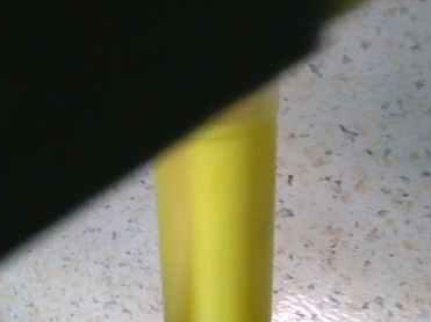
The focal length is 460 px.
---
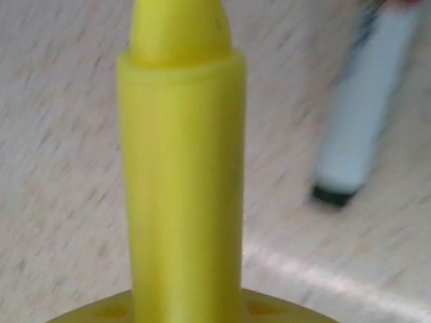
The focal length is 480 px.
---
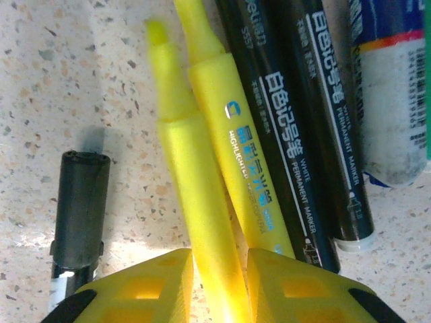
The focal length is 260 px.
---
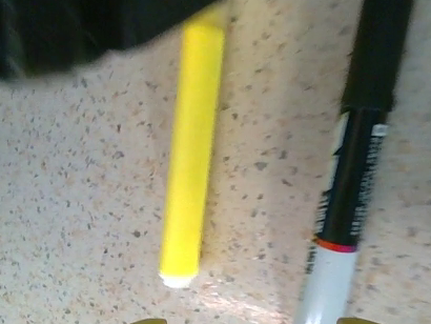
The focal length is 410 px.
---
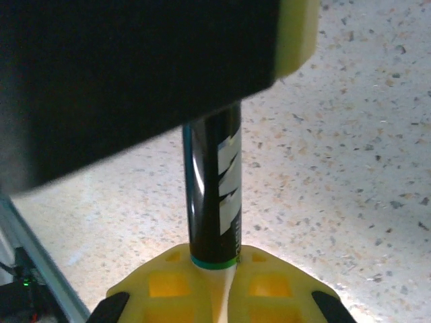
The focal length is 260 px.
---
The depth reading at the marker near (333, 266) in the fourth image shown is 125 millimeters.
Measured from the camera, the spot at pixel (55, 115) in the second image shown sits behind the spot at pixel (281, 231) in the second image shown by 45 millimeters.
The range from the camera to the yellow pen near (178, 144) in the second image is 53 millimeters.
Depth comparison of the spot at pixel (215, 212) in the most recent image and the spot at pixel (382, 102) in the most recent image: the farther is the spot at pixel (382, 102) in the most recent image.
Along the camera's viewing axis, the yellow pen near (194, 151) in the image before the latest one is 151 millimeters out.
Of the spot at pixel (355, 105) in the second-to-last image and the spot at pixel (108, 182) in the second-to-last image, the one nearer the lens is the spot at pixel (355, 105) in the second-to-last image.
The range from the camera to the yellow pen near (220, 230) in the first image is 54 millimeters.
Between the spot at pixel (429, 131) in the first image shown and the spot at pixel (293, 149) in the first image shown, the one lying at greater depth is the spot at pixel (293, 149) in the first image shown.
